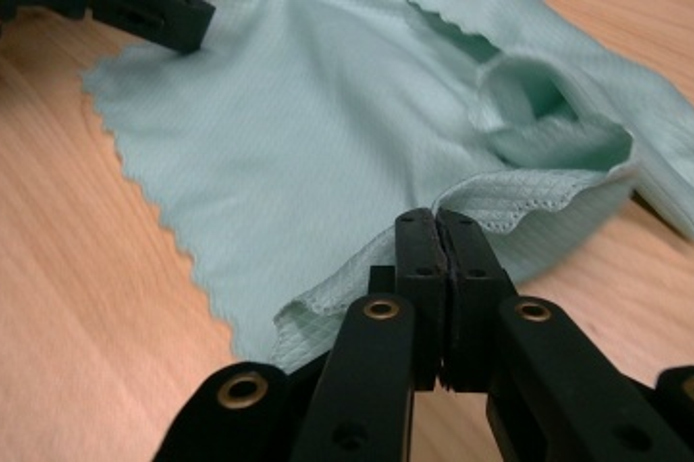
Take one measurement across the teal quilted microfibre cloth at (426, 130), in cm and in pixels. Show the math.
True size ≈ 18.1 cm
Endpoints: (162, 214), (636, 64)
Size in the image = √((636 − 162)² + (214 − 64)²) = 497 px
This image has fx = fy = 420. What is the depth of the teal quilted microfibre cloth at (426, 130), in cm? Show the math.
Depth = focal length × true size ÷ size in the image = 420 × 18.1 ÷ 497 = 15.3 cm
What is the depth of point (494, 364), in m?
0.076
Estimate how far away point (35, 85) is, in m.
0.179
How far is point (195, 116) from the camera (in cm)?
16.9
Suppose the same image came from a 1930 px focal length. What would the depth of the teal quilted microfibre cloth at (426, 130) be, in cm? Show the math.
Depth = focal length × true size ÷ size in the image = 1930 × 18.1 ÷ 497 = 70.3 cm
